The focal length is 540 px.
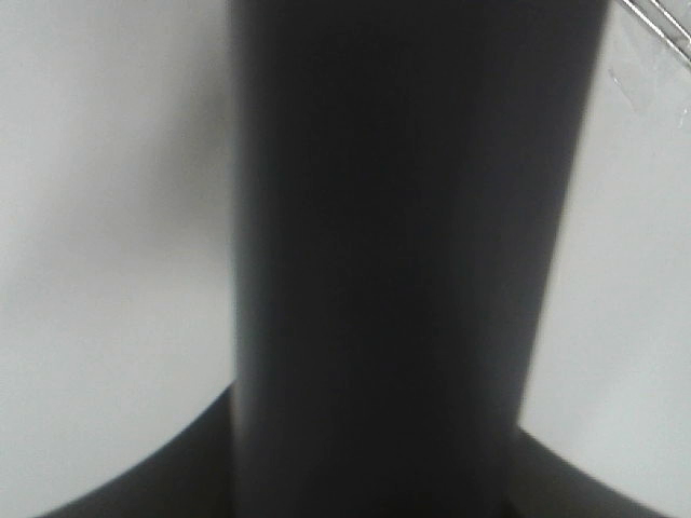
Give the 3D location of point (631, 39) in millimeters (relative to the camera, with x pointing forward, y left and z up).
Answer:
(217, -113, 80)

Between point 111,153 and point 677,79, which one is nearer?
point 111,153

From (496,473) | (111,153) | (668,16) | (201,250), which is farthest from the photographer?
(668,16)

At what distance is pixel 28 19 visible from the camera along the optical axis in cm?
13.2

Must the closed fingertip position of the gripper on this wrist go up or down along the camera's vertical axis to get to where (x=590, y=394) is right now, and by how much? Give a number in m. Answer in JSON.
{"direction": "down", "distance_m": 0.052}

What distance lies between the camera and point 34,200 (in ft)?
0.48

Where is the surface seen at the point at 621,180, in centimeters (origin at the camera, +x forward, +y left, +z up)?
(24.4, -12.4, 2.7)

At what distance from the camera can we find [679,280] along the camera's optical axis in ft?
0.96

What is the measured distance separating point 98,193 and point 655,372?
0.31m

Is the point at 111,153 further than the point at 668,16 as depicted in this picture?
No

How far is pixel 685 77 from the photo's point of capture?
238 mm

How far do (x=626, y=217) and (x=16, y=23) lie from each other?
248 mm

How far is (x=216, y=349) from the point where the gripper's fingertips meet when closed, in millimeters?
78

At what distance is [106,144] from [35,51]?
0.089 ft

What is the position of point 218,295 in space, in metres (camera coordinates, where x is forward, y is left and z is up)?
(0.178, 0.042, -0.018)

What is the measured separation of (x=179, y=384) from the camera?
0.18 meters

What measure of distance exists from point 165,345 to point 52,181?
62 mm

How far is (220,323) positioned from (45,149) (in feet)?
0.24

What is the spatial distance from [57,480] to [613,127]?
0.811 ft

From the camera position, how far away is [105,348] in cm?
16.7

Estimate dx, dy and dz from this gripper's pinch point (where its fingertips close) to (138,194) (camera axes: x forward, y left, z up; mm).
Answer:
(36, 60, 44)

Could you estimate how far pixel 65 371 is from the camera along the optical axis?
16.4 cm

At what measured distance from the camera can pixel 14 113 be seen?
0.14 meters

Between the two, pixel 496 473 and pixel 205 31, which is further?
pixel 205 31

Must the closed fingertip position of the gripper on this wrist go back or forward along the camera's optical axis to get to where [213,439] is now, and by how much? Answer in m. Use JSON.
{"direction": "back", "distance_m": 0.042}

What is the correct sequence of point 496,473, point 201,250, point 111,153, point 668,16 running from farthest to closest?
point 668,16 → point 201,250 → point 111,153 → point 496,473

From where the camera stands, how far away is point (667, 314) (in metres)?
0.30
